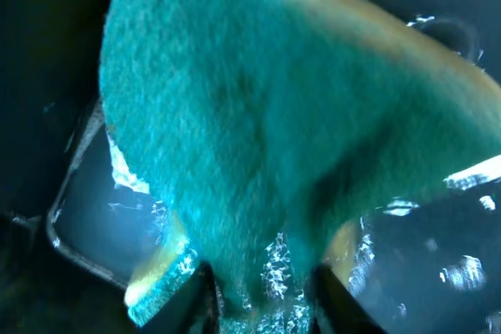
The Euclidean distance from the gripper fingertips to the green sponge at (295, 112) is 0.052 m.
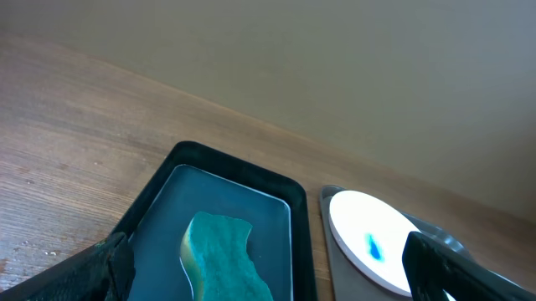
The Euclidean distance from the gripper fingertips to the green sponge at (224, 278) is 0.168 m.
